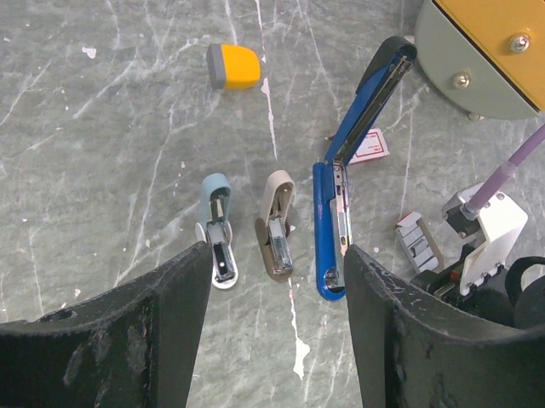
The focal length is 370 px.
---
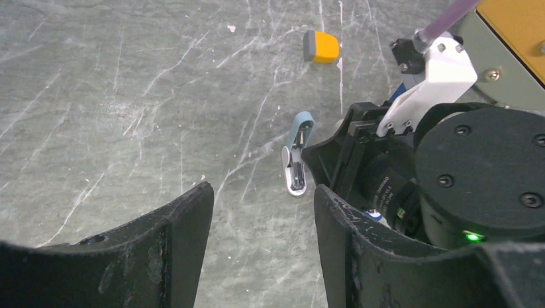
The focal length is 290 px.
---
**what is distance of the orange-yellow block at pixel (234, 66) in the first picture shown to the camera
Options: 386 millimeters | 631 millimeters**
386 millimeters

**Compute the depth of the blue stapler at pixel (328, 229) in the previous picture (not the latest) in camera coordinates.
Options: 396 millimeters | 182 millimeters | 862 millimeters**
396 millimeters

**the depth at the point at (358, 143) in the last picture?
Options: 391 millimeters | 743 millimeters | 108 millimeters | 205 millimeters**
205 millimeters

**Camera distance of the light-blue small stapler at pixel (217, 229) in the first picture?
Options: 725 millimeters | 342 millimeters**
342 millimeters

